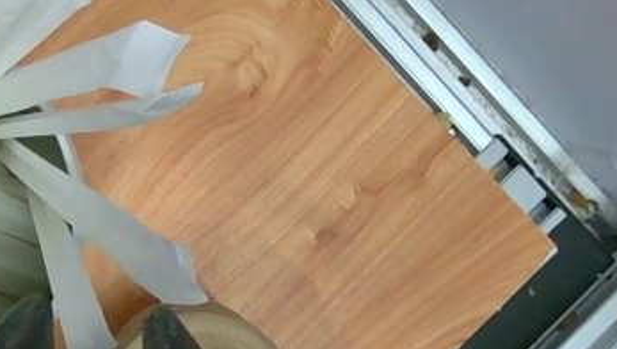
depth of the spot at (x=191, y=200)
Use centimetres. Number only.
35.8

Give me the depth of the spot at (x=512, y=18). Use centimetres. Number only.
40.9

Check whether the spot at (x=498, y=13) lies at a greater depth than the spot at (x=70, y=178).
Yes.

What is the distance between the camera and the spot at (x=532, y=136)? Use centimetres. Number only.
45.8

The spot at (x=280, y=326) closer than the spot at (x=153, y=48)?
No.

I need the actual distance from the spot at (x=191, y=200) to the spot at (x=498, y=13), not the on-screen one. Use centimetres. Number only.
18.1

